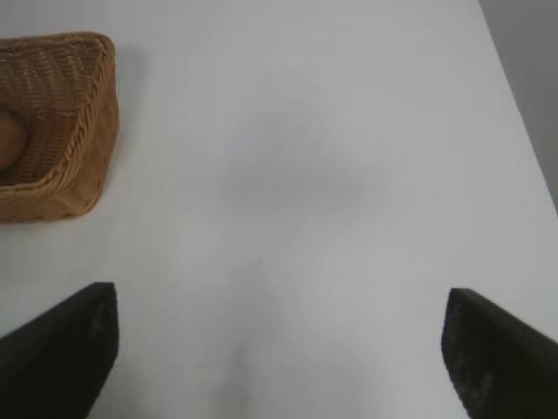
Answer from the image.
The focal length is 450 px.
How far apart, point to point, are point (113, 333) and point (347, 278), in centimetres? 25.7
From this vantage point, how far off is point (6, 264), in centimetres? 37.7
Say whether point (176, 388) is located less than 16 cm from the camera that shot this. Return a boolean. False
